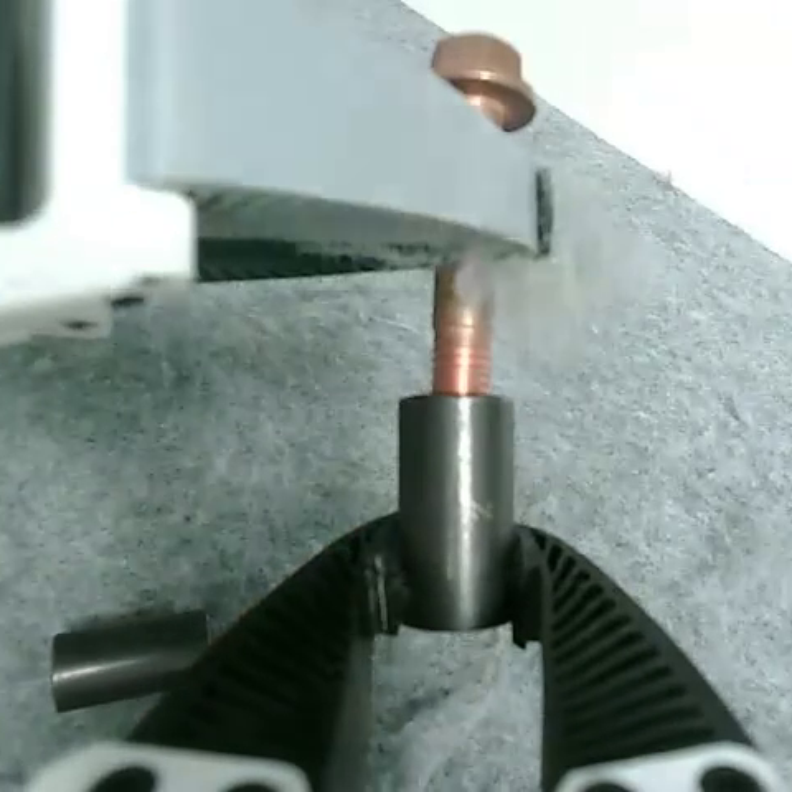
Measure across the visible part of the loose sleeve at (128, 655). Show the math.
Actual size: about 1.9 cm
Opposite edges: (121, 617), (137, 697)
Size in the image = sqrt((137 - 121)^2 + (697 - 617)^2) = 82 px
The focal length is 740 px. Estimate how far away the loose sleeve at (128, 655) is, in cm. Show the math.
Depth = focal length * actual size / size in the image = 740 * 1.9 / 82 = 17.1 cm
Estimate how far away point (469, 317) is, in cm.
12.1
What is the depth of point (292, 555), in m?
0.215
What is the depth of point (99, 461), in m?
0.218
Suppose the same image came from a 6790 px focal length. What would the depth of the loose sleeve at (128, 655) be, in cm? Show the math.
Depth = focal length * actual size / size in the image = 6790 * 1.9 / 82 = 157.3 cm
